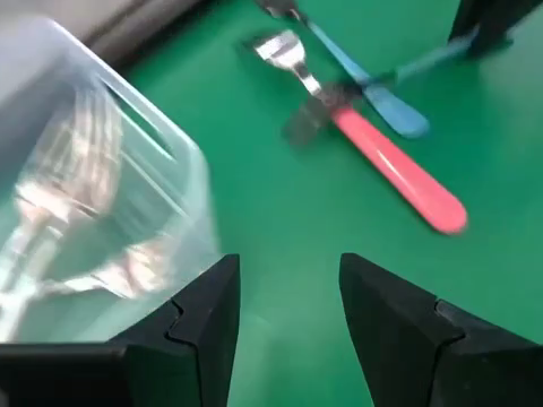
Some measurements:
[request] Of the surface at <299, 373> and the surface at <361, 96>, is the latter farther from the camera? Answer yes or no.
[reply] Yes.
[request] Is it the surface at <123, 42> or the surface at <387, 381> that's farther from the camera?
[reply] surface at <123, 42>
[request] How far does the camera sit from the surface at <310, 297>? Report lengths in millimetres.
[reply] 176
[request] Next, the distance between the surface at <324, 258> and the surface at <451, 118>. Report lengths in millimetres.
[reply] 117
